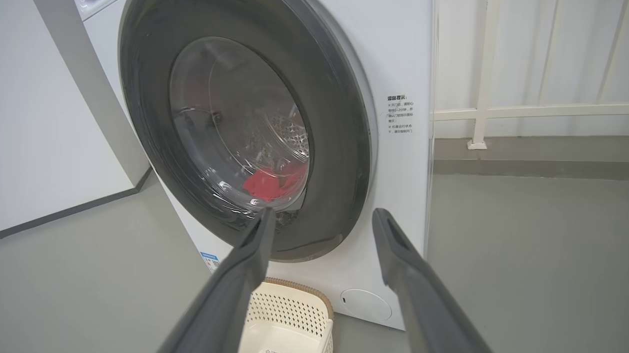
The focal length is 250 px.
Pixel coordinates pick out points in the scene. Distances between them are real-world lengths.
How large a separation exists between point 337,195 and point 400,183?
8.5 cm

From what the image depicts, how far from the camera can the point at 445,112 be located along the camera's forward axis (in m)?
0.88

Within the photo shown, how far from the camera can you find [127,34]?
0.32 meters

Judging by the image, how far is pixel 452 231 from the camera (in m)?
0.66

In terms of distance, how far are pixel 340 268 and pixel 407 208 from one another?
0.18 m

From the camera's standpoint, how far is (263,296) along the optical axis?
21.47 inches

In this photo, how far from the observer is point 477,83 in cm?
82.6

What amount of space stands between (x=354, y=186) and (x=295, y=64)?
6.17 inches

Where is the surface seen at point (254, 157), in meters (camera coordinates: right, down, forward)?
(-0.114, -0.037, 0.468)

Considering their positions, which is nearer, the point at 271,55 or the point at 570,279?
the point at 271,55

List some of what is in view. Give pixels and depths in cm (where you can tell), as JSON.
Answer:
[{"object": "white railing", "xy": [495, 111], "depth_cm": 82.4}, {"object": "white wall", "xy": [46, 121]}]

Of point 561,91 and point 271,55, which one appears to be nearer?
point 271,55

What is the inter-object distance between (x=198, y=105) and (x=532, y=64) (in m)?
0.99

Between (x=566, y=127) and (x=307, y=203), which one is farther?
(x=566, y=127)

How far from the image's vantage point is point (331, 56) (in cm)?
24.1

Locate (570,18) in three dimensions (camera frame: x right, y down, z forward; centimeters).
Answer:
(75.4, -46.7, 65.0)

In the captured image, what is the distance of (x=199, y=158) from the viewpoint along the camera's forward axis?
475 millimetres

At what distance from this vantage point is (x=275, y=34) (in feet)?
0.85
